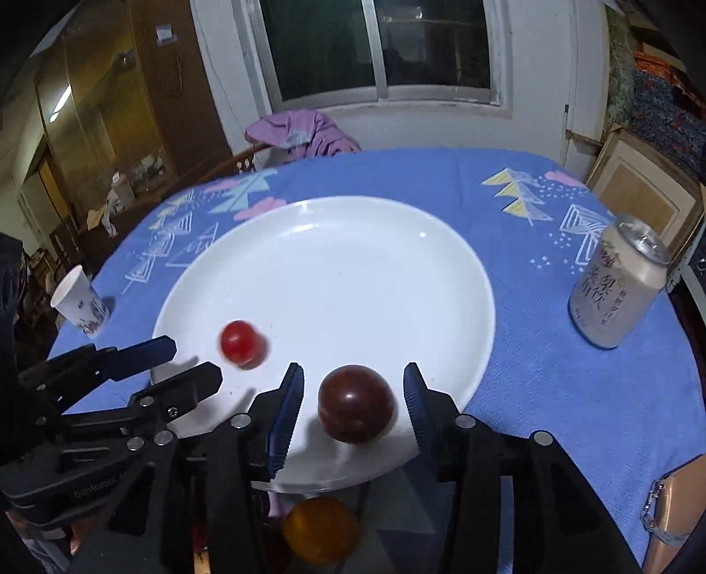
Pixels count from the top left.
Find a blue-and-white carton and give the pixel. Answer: This image doesn't seem to have a blue-and-white carton in it.
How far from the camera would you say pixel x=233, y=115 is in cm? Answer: 103.1 cm
